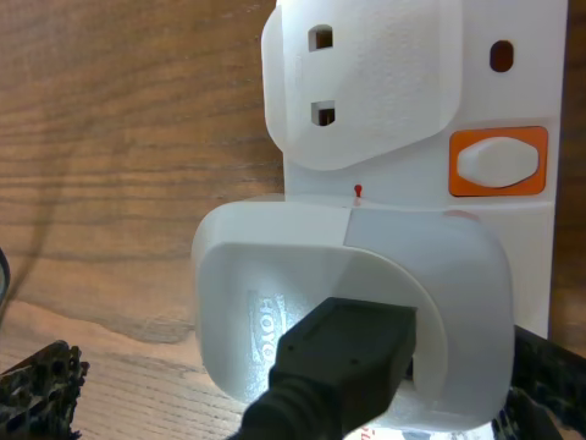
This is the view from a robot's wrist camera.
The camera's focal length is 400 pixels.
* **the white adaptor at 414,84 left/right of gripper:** Right
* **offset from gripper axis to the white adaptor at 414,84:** Right by 3 centimeters; up by 6 centimeters
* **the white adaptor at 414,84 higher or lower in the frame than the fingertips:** Higher
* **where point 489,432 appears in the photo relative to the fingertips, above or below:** Below
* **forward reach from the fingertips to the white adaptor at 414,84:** 2 centimeters
